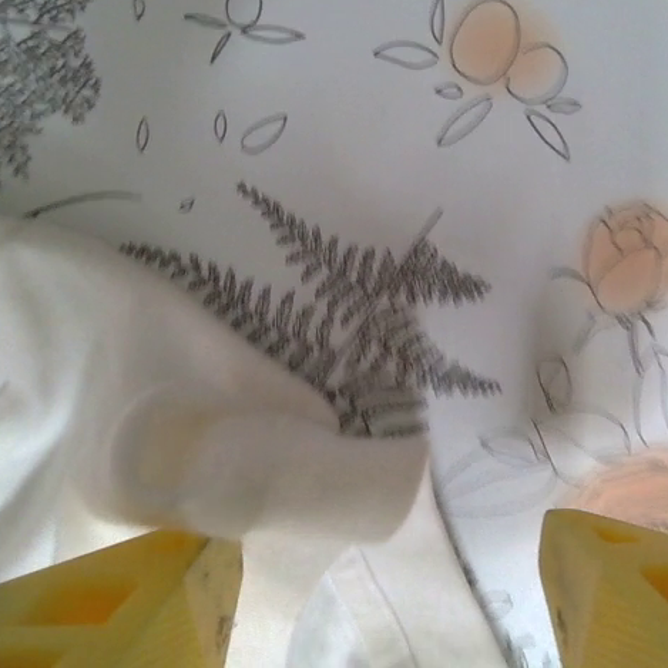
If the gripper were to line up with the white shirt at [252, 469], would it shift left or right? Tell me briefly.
The white shirt at [252, 469]? left.
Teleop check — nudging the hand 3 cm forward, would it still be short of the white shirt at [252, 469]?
No.
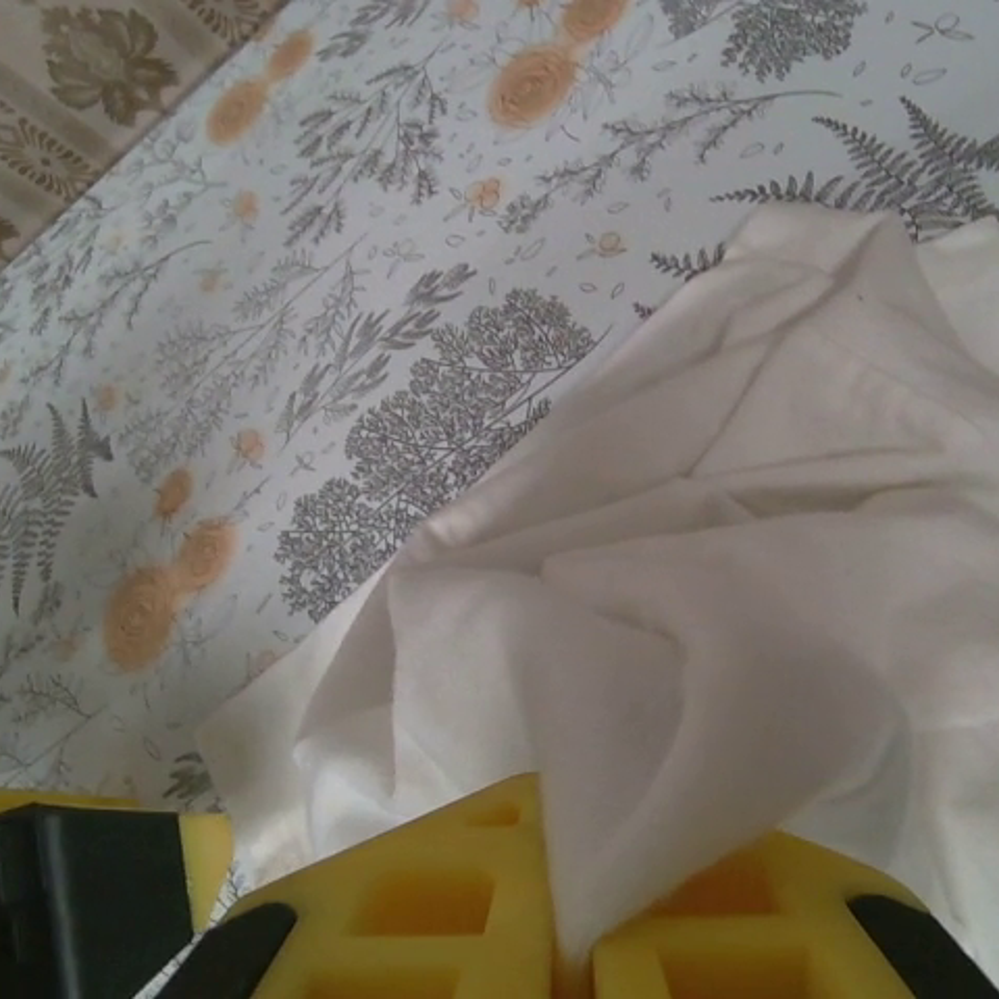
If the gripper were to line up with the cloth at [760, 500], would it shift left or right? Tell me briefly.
The cloth at [760, 500]? right.
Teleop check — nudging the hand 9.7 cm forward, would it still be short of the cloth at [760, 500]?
Yes.
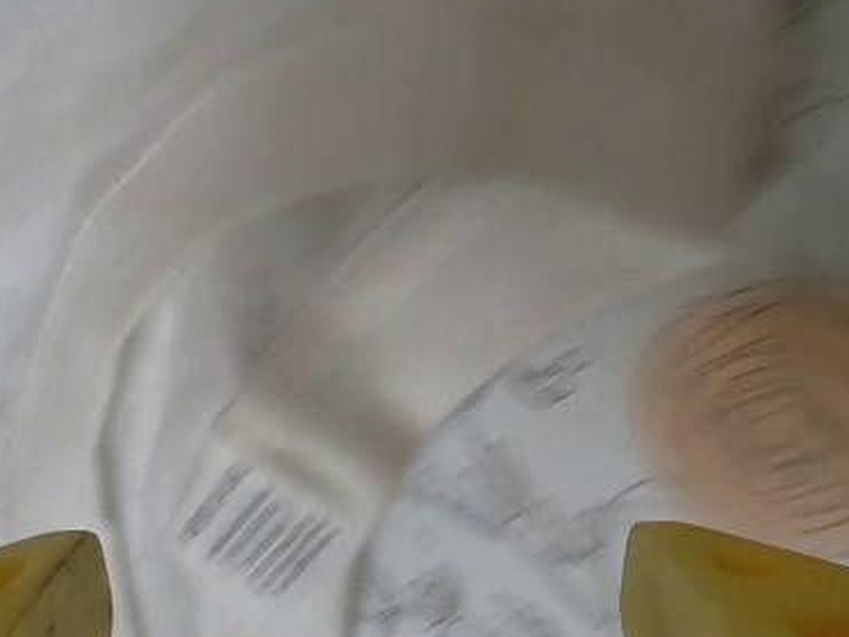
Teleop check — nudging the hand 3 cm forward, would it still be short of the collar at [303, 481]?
Yes.
